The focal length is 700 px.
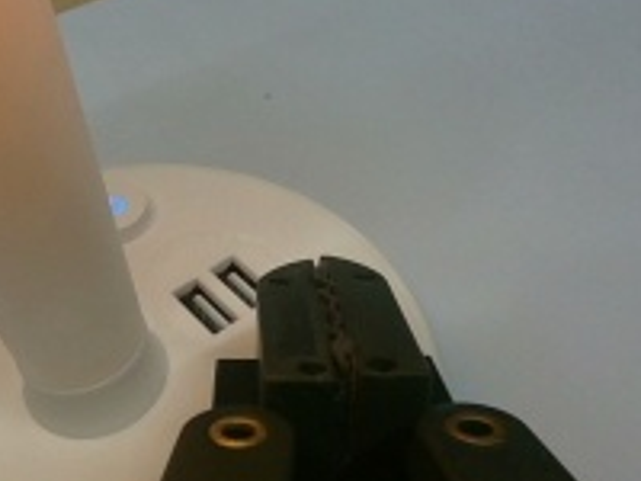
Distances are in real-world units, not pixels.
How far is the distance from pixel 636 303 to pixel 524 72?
0.094 metres

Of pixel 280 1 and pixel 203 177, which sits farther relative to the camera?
pixel 280 1

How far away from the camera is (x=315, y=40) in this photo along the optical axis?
0.808 ft

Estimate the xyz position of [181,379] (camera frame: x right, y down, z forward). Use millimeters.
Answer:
(-23, 23, 114)

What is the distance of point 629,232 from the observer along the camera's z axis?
17.9 centimetres

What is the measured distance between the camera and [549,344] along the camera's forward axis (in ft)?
0.509

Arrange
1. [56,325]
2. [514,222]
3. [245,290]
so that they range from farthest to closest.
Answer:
[514,222] > [245,290] > [56,325]

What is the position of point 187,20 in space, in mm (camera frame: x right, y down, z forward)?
(-49, -80, 259)

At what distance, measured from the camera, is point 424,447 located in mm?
71

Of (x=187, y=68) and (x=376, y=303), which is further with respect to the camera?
(x=187, y=68)

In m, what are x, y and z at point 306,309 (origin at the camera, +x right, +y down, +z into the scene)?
(-0.002, 0.009, 0.094)

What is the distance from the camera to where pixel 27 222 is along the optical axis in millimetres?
78

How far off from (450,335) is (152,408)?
0.073m

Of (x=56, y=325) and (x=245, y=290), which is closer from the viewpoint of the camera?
(x=56, y=325)

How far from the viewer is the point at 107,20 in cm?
26.1

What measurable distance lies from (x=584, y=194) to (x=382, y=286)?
10.8cm

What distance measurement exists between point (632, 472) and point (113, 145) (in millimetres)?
159

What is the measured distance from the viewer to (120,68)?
237mm

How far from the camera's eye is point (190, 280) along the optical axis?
0.423ft

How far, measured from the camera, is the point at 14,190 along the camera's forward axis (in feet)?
0.245

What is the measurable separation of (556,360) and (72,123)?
0.376 feet

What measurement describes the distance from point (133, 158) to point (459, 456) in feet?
0.515

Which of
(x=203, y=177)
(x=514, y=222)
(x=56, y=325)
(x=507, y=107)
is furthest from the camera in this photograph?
(x=507, y=107)
